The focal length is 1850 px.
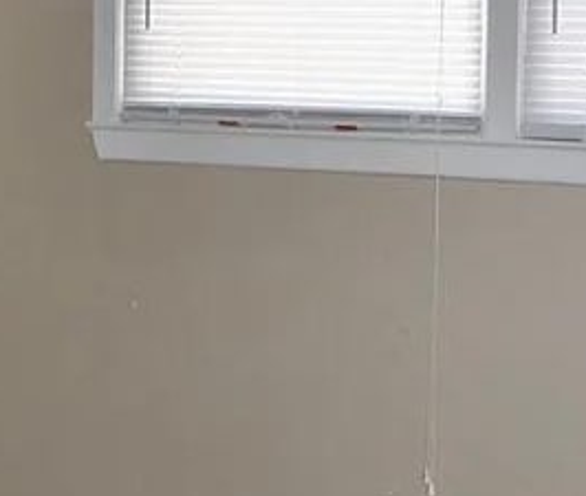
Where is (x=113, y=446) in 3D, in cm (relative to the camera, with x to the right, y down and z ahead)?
(-40, 45, 416)

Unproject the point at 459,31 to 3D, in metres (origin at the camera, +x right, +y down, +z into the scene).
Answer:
(0.33, -0.43, 3.71)

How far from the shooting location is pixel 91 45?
13.4ft

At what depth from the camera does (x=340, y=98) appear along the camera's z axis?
12.6 feet

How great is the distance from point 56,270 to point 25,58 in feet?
1.59

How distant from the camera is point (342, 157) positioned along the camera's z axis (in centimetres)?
384

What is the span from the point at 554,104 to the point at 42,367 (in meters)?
1.34

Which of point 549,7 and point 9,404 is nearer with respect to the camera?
point 549,7

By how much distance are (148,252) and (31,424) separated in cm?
52

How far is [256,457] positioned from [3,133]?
95 centimetres

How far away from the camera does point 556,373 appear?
146 inches

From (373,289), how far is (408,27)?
0.54 meters

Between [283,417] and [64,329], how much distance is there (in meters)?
0.57

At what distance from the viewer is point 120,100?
4064mm

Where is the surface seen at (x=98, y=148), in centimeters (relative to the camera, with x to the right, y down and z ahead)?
(-43, -22, 410)

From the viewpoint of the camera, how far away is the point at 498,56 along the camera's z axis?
12.0 feet

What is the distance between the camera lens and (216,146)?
396 cm

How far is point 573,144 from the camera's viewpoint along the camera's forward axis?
3626mm

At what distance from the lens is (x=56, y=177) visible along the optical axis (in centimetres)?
416
